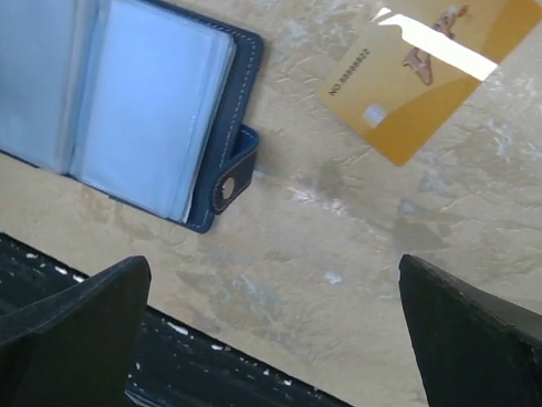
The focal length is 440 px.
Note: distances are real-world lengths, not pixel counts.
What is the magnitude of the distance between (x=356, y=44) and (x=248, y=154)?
0.07 meters

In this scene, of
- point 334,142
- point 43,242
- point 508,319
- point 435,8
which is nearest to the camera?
point 508,319

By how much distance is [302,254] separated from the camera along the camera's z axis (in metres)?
0.23

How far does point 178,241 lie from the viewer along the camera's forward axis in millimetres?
243

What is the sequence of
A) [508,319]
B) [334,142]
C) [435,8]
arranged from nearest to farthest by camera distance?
1. [508,319]
2. [435,8]
3. [334,142]

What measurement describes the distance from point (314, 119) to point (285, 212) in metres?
0.05

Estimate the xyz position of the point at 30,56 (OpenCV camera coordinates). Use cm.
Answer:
(-11.8, -7.2, 21.5)

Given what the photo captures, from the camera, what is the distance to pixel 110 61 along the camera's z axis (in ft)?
0.68

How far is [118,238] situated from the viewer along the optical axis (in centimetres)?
25.0

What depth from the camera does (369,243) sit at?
0.723 feet

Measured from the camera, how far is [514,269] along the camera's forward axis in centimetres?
20.9

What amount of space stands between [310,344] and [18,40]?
21.9 cm

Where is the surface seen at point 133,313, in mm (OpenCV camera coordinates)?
(-42, 33, 131)

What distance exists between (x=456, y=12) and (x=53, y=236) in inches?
9.54

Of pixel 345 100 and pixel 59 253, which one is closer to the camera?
pixel 345 100

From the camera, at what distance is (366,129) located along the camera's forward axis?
8.00 inches

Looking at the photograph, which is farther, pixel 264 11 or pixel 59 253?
pixel 59 253

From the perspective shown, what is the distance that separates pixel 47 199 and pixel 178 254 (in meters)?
0.08

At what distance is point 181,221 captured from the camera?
0.23 meters

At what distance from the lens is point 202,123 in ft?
0.67

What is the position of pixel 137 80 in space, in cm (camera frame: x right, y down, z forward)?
(-6.3, -5.8, 20.6)

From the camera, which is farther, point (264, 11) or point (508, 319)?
point (264, 11)

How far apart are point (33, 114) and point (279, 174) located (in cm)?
13.0
